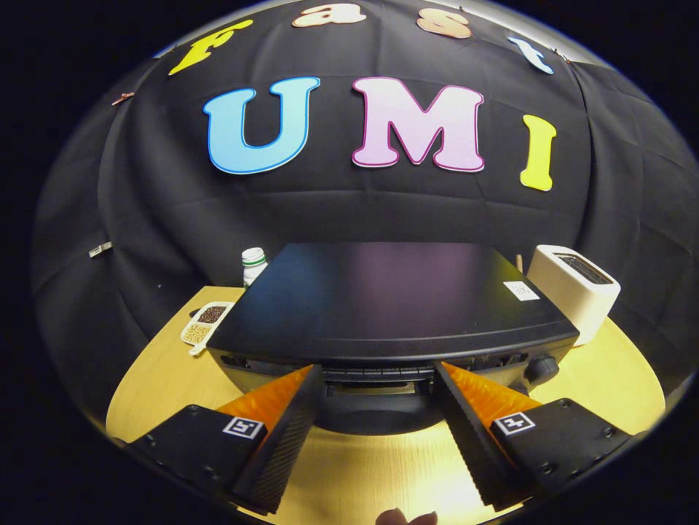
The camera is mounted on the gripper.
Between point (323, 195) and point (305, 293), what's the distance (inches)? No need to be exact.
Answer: 18 in
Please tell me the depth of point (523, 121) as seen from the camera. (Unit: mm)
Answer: 471 mm
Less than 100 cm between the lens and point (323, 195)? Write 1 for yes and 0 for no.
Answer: 1
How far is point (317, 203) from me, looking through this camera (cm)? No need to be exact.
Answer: 63 cm
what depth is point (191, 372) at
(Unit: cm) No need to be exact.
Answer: 33 cm
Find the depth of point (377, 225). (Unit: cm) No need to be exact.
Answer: 66 cm
